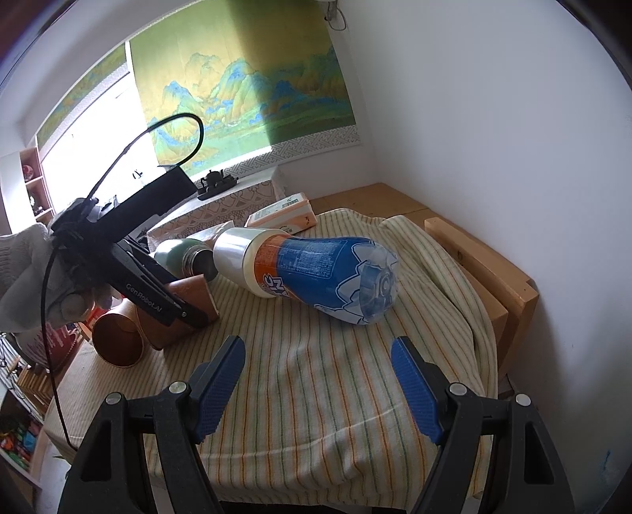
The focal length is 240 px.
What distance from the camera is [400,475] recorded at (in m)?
0.093

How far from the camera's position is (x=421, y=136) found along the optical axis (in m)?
0.925

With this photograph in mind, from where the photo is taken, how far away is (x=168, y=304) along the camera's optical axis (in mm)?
162

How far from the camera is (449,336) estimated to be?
0.541 feet

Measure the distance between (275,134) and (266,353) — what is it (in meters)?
1.631

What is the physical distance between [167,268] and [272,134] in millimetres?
1489

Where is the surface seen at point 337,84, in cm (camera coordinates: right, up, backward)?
(14.1, 129.9, -129.6)

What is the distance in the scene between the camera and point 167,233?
1.022 meters

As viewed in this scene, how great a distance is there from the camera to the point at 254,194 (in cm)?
98.8

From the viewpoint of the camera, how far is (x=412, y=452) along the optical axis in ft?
0.322

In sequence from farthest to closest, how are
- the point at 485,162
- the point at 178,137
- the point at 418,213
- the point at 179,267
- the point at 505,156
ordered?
the point at 178,137, the point at 418,213, the point at 485,162, the point at 505,156, the point at 179,267

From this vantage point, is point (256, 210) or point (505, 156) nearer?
point (505, 156)

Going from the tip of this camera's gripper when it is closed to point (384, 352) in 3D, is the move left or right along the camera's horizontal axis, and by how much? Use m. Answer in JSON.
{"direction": "right", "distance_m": 0.047}

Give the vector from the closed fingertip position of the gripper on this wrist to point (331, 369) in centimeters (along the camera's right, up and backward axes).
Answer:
(0.9, -3.1, -3.4)

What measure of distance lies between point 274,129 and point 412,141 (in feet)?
3.040

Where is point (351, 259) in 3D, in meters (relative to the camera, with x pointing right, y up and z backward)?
(0.023, 0.010, -0.162)

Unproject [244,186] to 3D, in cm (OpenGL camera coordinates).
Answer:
(-33.6, 40.5, -104.3)

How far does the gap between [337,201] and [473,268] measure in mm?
1370

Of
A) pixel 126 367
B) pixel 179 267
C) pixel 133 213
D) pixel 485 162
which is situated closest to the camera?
pixel 133 213

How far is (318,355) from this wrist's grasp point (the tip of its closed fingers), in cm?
5.2

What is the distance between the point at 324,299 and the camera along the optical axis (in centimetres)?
17.6

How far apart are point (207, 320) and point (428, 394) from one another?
0.735ft

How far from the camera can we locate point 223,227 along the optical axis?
0.415 m

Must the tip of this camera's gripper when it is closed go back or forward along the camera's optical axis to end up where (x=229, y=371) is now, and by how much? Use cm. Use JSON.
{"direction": "back", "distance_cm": 3.9}

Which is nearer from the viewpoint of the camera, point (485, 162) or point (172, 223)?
point (485, 162)

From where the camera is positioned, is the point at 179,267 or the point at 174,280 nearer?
the point at 174,280

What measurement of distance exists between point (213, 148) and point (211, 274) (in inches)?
60.64
